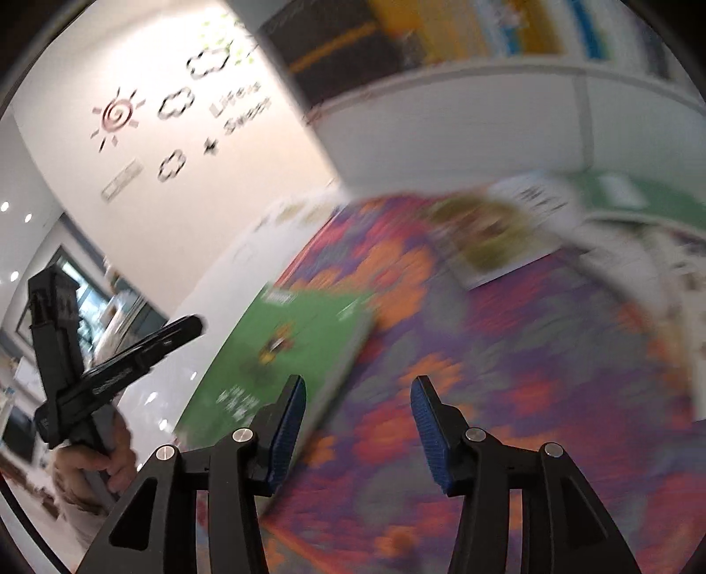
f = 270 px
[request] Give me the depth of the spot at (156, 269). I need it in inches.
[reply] Approx. 44.6 in
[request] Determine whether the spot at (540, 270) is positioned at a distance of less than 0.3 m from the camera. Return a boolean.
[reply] True
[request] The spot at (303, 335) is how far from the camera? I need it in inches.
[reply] Approx. 9.9 in
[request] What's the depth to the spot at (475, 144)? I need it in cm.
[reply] Approx. 33.6 cm
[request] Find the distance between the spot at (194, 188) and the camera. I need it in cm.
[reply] Approx. 119.2 cm
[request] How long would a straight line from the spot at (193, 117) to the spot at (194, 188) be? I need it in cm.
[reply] Approx. 45.9 cm
